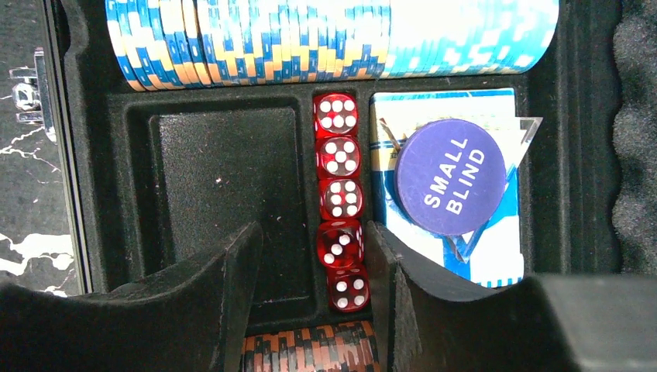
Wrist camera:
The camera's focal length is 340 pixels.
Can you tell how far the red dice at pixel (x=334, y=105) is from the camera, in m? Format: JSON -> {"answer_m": 0.138}
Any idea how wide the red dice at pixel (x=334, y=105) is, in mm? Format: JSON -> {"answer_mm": 17}
